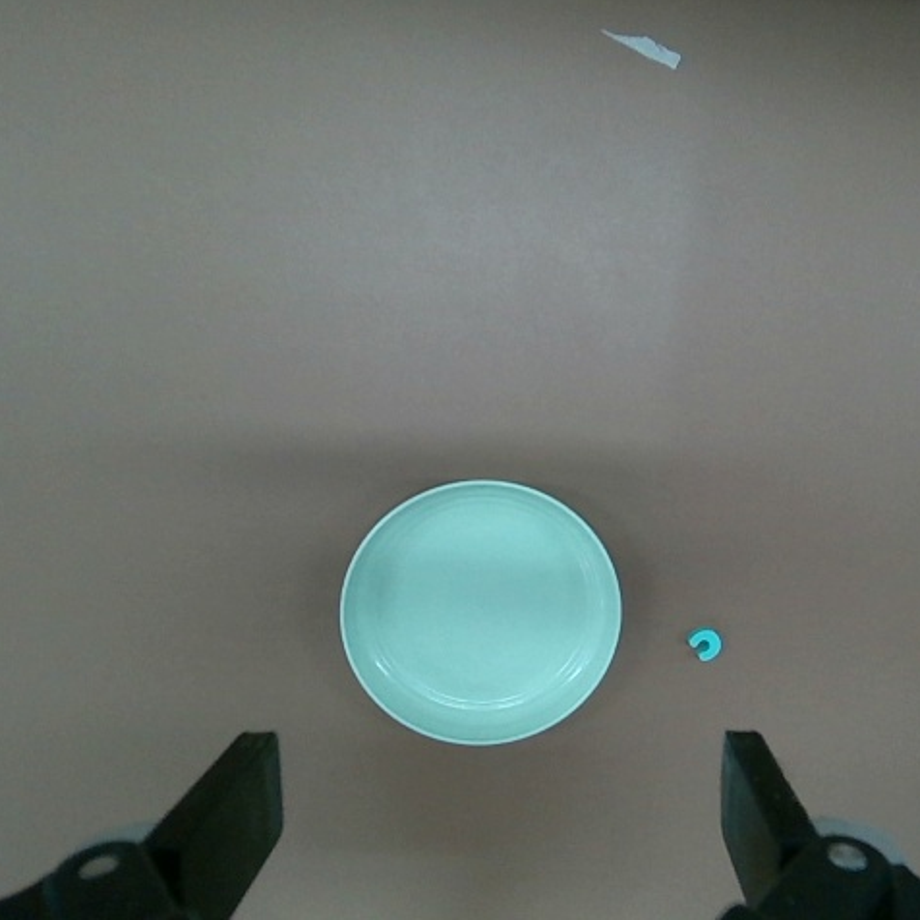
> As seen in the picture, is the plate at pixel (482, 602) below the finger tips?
No.
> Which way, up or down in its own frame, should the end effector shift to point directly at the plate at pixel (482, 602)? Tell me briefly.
Go down.
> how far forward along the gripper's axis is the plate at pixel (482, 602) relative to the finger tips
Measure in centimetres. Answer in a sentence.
Along the gripper's pointing direction, the plate at pixel (482, 602) lies ahead of the fingertips by 38.0 centimetres.
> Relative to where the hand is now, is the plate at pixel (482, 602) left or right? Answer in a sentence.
Relative to the gripper, the plate at pixel (482, 602) is on the left.
